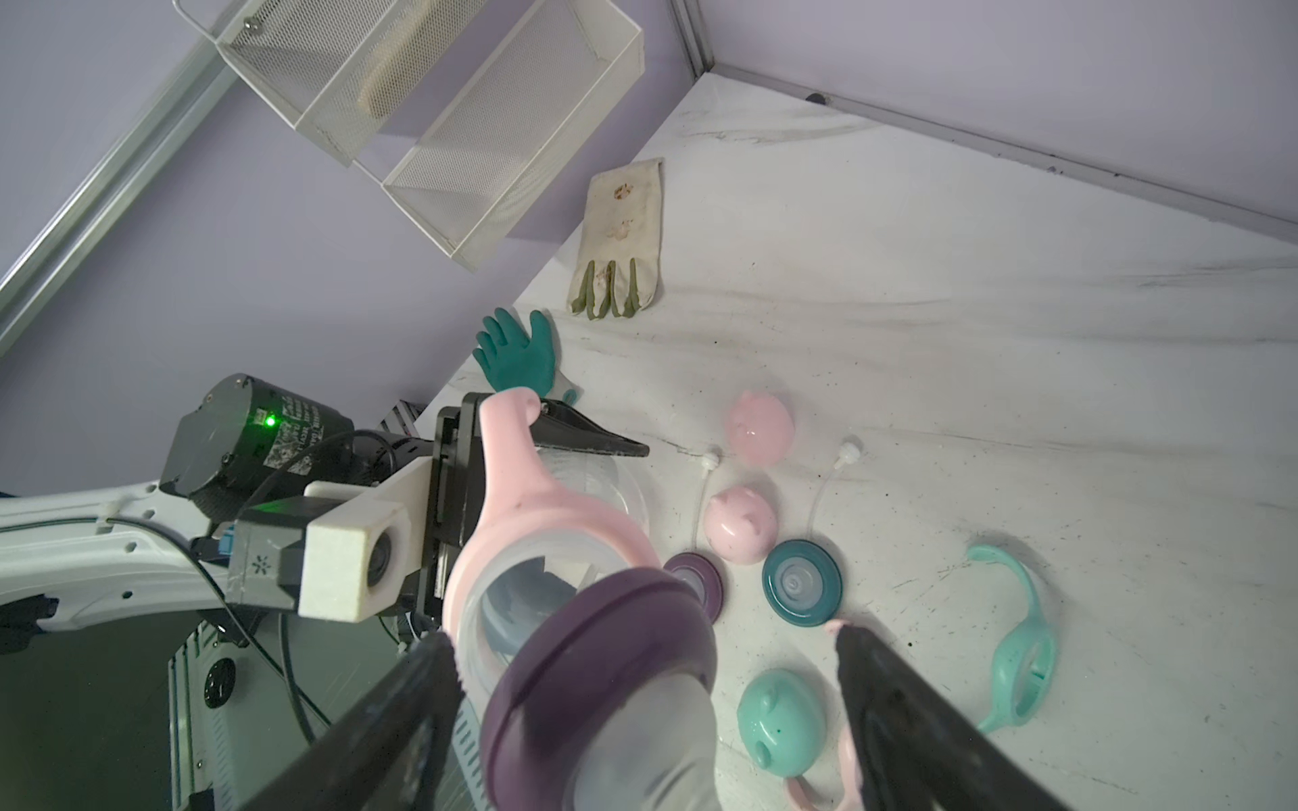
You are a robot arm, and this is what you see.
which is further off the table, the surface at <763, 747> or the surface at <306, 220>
The surface at <306, 220> is higher.
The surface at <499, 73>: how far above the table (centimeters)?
It's 20.9 cm up.
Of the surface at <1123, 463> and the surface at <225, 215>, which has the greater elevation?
It's the surface at <225, 215>.
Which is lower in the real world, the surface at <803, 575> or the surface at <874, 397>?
The surface at <874, 397> is lower.
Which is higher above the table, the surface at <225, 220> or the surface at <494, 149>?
It's the surface at <225, 220>.
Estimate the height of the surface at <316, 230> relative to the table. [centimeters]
Its height is 24.2 cm.
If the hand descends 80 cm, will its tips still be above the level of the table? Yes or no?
No
